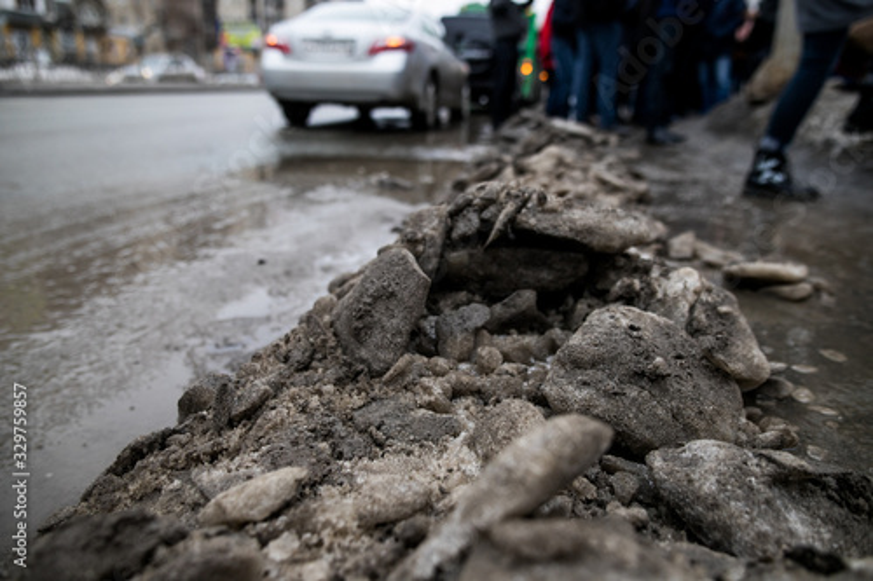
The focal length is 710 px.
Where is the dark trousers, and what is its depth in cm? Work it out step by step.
Location: (804, 86)
Edges: (772, 149), (835, 30)
Size in pixels = √((835 - 772)² + (149 - 30)²) = 135 px
Physical size ≈ 56.3 cm
Depth = focal length · physical size / size in pixels = 710 · 56.3 / 135 = 296.1 cm
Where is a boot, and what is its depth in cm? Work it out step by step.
Location: (776, 180)
Edges: (751, 168), (814, 199)
Size in pixels = √((814 - 751)² + (199 - 168)²) = 70 px
Physical size ≈ 31.5 cm
Depth = focal length · physical size / size in pixels = 710 · 31.5 / 70 = 319.5 cm
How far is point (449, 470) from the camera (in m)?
1.618
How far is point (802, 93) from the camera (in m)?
2.974
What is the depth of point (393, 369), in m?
1.800
